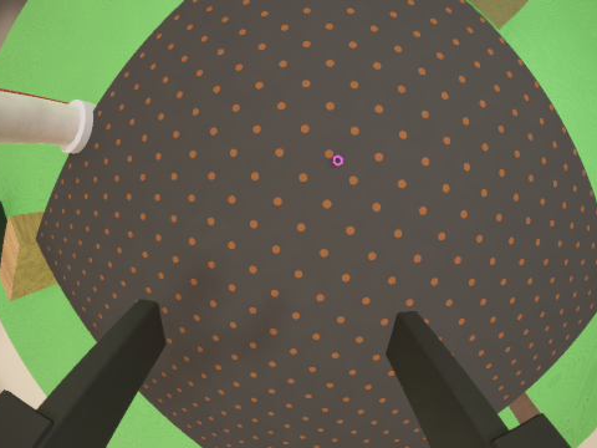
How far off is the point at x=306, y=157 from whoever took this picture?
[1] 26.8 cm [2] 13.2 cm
1
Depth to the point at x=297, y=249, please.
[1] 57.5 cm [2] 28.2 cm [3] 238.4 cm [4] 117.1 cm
2
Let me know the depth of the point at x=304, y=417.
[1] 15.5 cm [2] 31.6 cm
2
